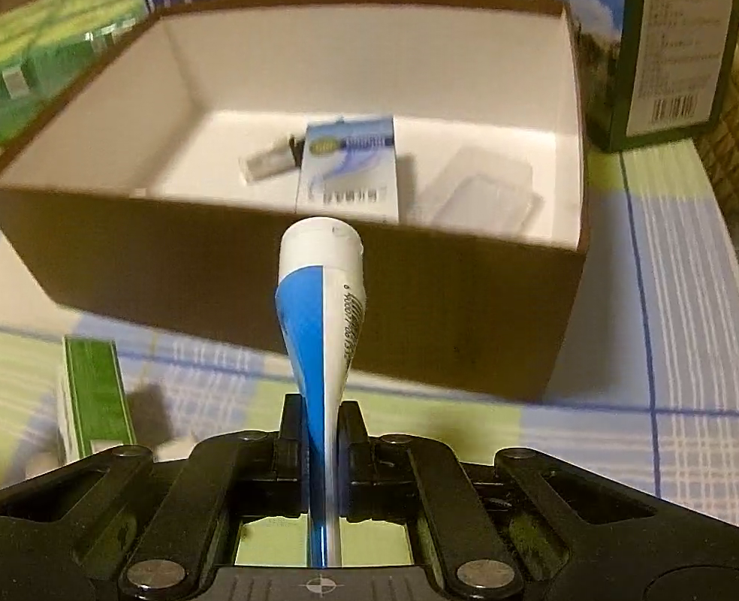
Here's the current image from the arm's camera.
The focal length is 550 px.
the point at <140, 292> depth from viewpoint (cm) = 31
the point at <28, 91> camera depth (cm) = 48
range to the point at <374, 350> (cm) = 29
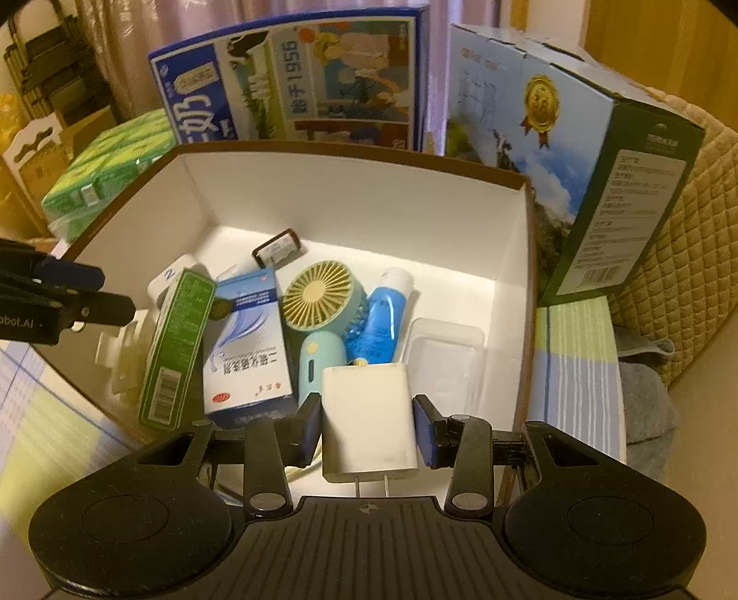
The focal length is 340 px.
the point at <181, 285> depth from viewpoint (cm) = 22
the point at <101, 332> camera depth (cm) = 25
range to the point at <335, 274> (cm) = 26
